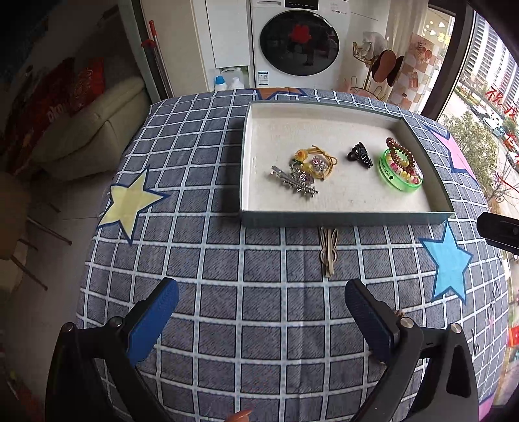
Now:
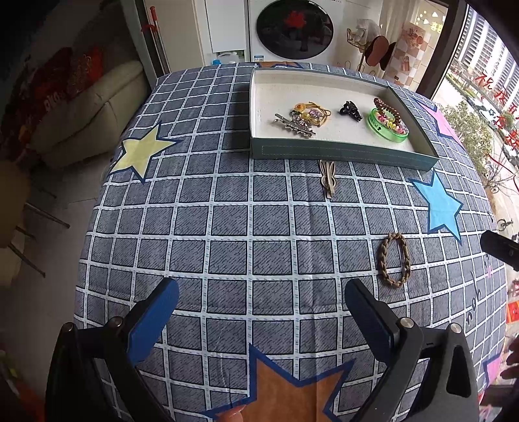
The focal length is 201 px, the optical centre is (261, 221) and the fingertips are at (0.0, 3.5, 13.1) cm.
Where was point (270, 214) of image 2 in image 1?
[260, 298]
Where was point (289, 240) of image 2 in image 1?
[280, 326]
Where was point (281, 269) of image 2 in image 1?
[269, 355]
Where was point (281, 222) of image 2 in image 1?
[272, 307]
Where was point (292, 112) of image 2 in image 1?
[292, 162]
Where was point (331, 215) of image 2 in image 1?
[327, 297]
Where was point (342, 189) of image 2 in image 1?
[344, 263]
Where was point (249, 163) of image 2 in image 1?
[240, 232]
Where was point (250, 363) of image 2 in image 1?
out of view
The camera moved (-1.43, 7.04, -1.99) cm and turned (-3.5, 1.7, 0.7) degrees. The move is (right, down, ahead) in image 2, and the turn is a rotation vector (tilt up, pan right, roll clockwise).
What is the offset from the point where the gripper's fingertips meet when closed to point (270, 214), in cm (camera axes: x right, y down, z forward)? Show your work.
Same point in image 1: (260, 298)
Lens distortion: small
Without the rotation = (260, 298) rotated by (3.5, -1.7, -0.7) degrees = (255, 284)
Parallax in y = 284 − 214 = 70 px
Pixels from centre = 284 − 221 = 63 px
Depth = (focal length × move down − pixels from centre × move ahead) / parallax = (201 × 7.04 − 63 × (-1.99)) / 70 = (1415.04 − (-125.37)) / 70 = 1540.41 / 70 = 22.0 cm
Right of the camera = (x − centre x) × depth / focal length = (270 − 261) × 22.0 / 201 = 1.0 cm
Down from the camera = (y − centre y) × depth / focal length = (214 − 221) × 22.0 / 201 = -0.8 cm
From the fingertips = (right, down, depth) − fingertips = (1.0, -0.8, 22.0) − (0.0, 3.5, 13.1) = (1.0, -4.3, 8.9) cm
Between the fingers? no
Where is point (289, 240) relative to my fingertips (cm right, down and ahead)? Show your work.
Same point in image 1: (280, 326)
Lens distortion: too large to triangulate
Depth ≈ 19.9 cm
Right of the camera = (x − centre x) × depth / focal length = (289 − 261) × 19.9 / 201 = 2.8 cm
Down from the camera = (y − centre y) × depth / focal length = (240 − 221) × 19.9 / 201 = 1.9 cm
From the fingertips = (right, down, depth) − fingertips = (2.8, 1.9, 19.9) − (0.0, 3.5, 13.1) = (2.8, -1.6, 6.8) cm
Between the fingers? no
